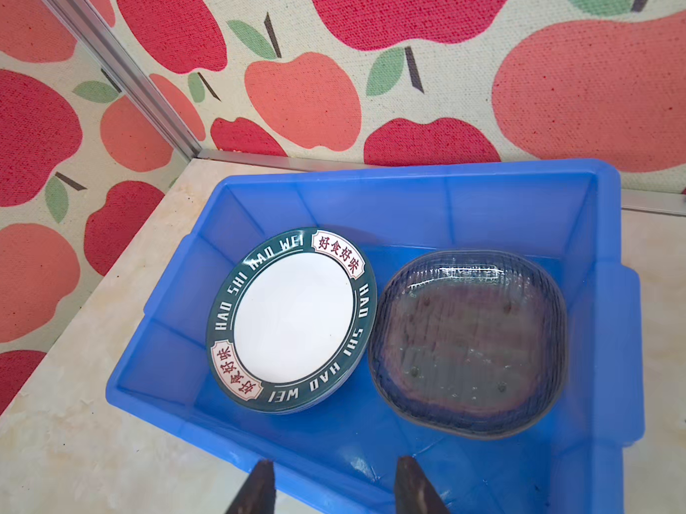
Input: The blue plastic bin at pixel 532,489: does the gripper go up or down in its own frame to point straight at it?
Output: down
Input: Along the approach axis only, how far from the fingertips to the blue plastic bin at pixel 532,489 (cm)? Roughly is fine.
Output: 8 cm
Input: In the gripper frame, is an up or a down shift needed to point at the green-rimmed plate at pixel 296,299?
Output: down
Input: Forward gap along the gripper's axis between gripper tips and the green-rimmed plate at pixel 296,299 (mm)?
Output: 250 mm
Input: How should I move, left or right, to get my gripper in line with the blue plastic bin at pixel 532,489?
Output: right
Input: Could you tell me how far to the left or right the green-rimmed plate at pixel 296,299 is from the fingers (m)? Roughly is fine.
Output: left by 0.04 m
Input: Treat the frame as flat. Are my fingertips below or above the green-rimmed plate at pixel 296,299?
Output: below
